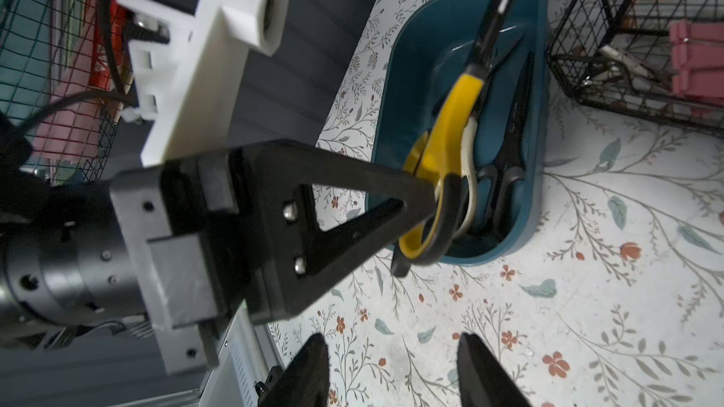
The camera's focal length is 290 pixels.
Query: how about the yellow-handled scissors seen at x=433, y=160, up or down from the gripper axis in the gripper cam?
Result: up
Query: how far left or right do the fingers have to go to be in line with the yellow-handled scissors seen at x=433, y=160
Report lengths in m.
Result: right: 0.015 meters
Query: Quick check: fingertips to the yellow-handled scissors seen at x=433, y=160, along the approach axis, how far? Report lengths in m.
Result: approximately 0.056 meters
